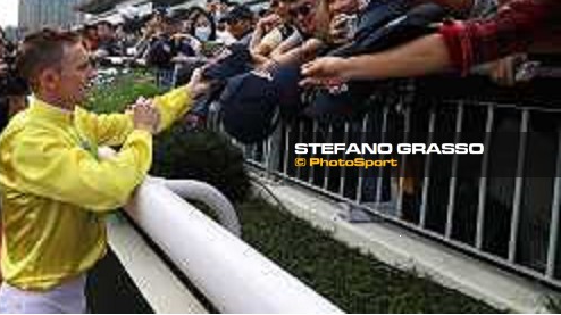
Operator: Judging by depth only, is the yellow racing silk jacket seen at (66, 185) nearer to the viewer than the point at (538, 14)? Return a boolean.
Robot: False
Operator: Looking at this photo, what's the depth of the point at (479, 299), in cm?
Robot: 346.2cm, roughly.
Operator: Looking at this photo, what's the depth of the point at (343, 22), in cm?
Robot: 365.0cm from the camera.
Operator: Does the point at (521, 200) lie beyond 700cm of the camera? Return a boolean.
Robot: False
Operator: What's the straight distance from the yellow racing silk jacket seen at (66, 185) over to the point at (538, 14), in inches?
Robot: Best guess: 56.2in.
